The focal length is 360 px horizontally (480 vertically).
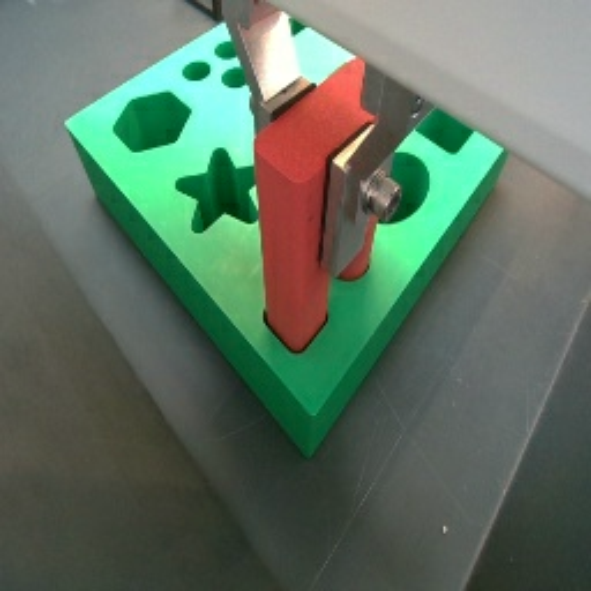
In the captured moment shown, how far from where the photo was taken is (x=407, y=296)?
0.666 feet

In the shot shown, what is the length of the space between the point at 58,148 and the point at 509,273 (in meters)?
0.37

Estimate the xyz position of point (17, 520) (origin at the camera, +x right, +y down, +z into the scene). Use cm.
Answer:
(-9.0, 5.6, 12.0)

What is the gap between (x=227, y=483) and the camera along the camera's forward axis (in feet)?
0.63

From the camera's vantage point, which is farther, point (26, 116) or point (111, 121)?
point (26, 116)

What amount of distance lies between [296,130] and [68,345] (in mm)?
153

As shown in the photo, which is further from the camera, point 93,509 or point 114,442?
point 114,442

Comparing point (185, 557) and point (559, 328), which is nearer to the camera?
point (185, 557)

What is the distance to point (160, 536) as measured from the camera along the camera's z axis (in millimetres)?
147

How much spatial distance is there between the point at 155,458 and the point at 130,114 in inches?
7.43

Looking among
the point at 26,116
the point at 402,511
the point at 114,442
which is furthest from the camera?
the point at 26,116

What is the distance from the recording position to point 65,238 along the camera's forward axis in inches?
10.55

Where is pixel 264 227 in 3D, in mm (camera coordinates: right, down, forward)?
(-9, -20, 136)

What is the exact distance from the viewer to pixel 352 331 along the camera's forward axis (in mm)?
177

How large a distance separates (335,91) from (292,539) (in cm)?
15.7

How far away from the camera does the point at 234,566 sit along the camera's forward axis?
0.16 meters

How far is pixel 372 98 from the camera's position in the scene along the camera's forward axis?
0.10 meters

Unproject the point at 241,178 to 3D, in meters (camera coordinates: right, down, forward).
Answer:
(-0.030, -0.058, 0.233)

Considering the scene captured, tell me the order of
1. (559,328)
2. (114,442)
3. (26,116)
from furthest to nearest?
1. (26,116)
2. (559,328)
3. (114,442)

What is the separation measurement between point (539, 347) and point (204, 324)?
0.694ft

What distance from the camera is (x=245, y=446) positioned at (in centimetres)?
20.2

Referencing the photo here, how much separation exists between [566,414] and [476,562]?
85 millimetres

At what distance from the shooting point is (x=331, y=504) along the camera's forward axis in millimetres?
188
